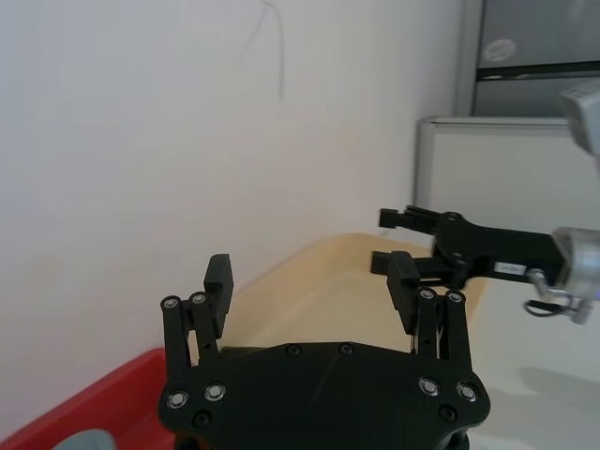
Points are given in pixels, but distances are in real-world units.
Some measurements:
Straight-line distance, pixel 347,367 to pixel 247,65: 34.9 centimetres.
Of pixel 347,367 and pixel 165,216, the more distant from the viewpoint is pixel 165,216.
The real-world distance between pixel 165,216 and pixel 347,366 is approximately 29.6 centimetres.
Between pixel 438,304 and pixel 282,141, the one closer to the camera is pixel 438,304.
